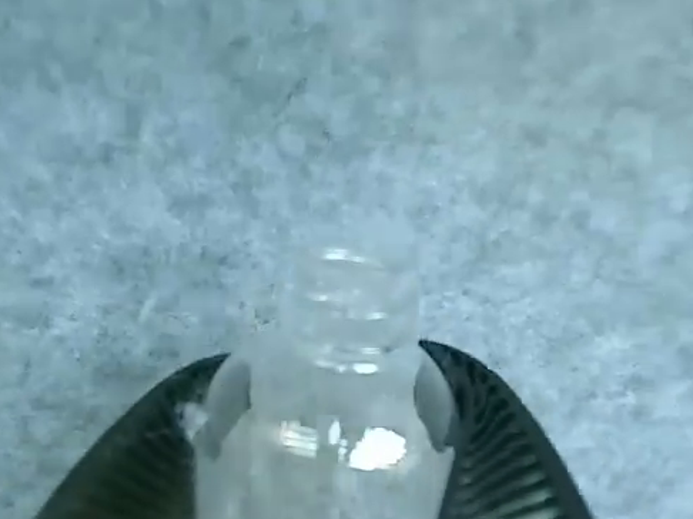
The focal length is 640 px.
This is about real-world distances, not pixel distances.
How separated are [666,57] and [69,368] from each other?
5.57 inches

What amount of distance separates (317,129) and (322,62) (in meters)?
0.013

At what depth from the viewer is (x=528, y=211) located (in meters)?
0.138

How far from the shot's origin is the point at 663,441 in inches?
6.16

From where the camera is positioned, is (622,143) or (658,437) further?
(658,437)

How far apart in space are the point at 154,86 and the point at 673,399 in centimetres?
13.6

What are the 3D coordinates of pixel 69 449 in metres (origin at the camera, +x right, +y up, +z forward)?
(-0.062, -0.043, 0.146)

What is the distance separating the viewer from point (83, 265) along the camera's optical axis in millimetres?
135

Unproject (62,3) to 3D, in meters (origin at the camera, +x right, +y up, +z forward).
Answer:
(-0.053, 0.048, 0.119)

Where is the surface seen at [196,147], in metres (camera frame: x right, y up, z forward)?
(-0.030, 0.022, 0.129)

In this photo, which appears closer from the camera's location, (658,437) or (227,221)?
(227,221)

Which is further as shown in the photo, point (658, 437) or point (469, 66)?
point (658, 437)

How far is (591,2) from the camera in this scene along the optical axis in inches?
4.95

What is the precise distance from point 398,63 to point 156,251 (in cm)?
6.3

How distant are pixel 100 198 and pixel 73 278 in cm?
1.8

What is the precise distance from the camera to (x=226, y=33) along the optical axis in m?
0.123

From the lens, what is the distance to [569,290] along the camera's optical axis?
0.143 meters

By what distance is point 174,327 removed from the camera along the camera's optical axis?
0.459 ft

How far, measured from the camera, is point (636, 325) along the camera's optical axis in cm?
14.7

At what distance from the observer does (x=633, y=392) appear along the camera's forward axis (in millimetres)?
152

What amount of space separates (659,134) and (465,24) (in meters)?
0.048
